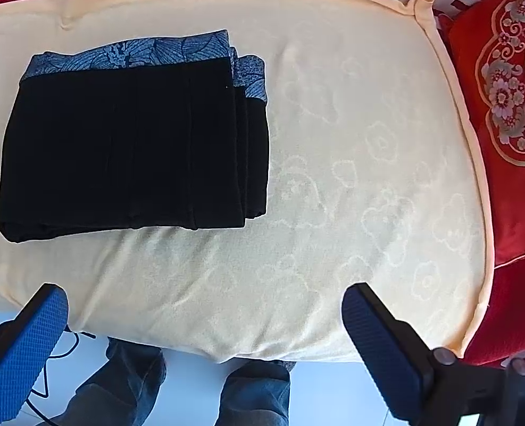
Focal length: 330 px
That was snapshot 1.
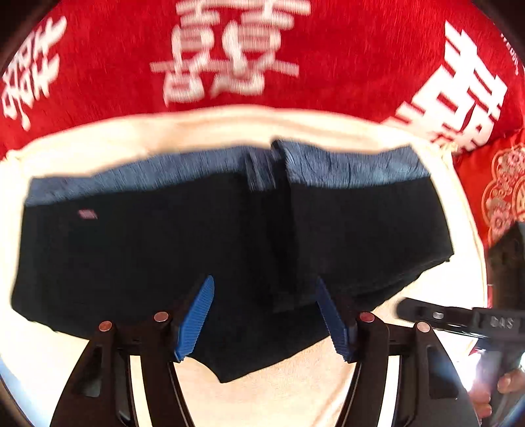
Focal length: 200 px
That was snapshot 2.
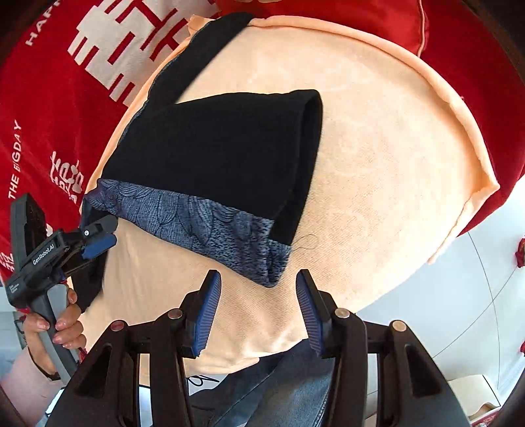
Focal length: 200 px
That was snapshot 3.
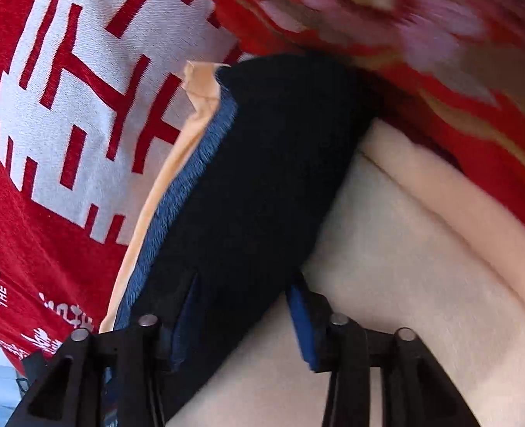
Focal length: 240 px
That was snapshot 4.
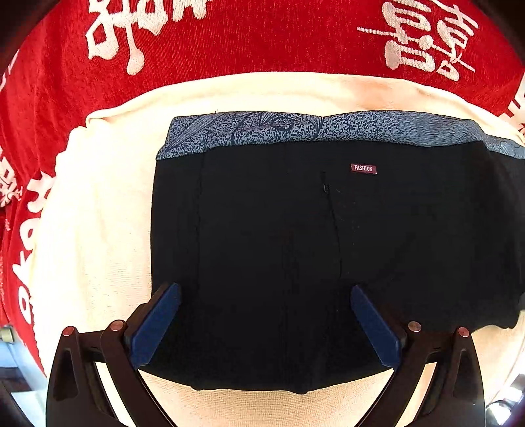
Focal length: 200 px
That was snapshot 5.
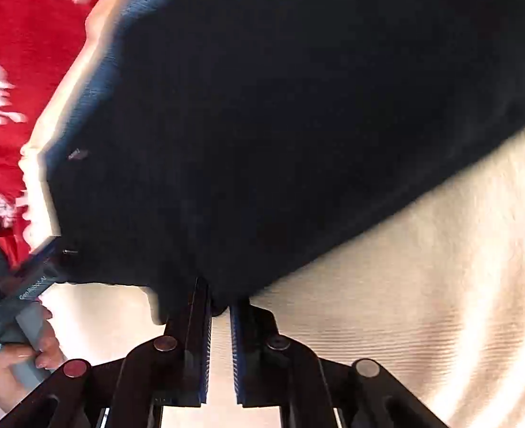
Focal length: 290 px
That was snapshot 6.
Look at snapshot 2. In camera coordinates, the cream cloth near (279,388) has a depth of 18.1 cm.
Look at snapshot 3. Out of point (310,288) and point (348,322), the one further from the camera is point (310,288).
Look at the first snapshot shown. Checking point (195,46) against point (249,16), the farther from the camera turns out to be point (249,16).
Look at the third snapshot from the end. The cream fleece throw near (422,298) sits 8.1 cm from the camera.
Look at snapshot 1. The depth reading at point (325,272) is 35.3 cm.
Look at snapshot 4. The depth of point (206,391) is 14.4 cm.
